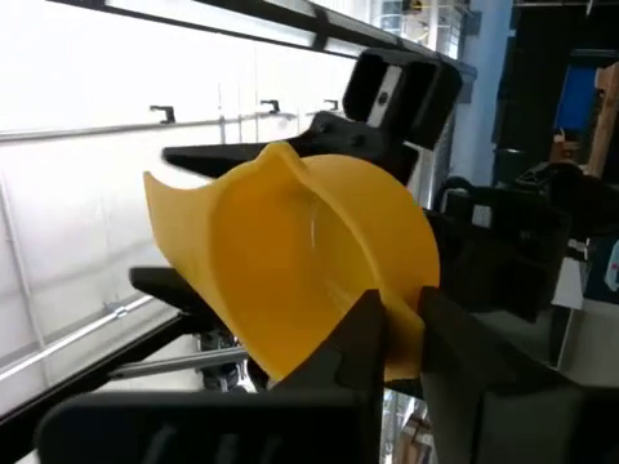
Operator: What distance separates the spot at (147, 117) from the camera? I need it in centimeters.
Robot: 235.1
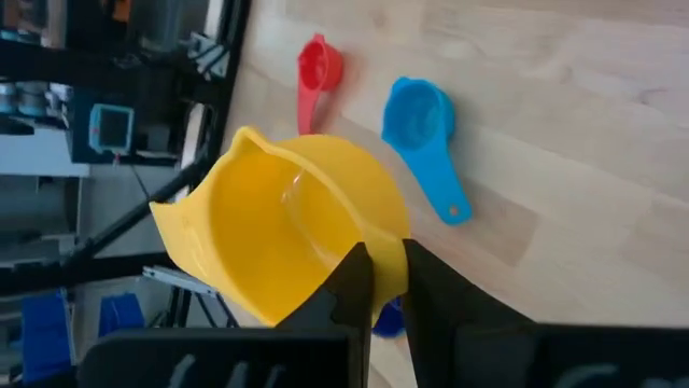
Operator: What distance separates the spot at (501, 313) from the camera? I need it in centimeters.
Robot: 6.2
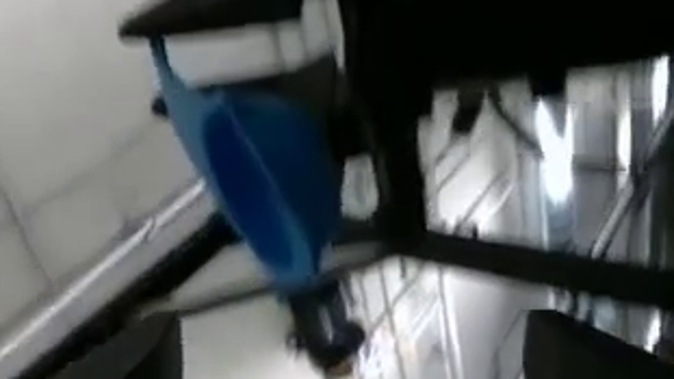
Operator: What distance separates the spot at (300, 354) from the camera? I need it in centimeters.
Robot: 304.9
